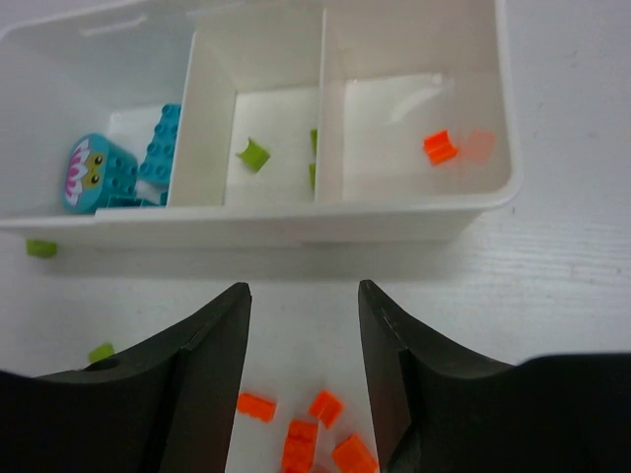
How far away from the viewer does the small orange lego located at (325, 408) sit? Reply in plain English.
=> 23.0 cm.
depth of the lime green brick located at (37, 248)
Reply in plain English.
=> That's 30.7 cm.
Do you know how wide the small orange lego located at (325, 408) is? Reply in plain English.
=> 1.6 cm wide.
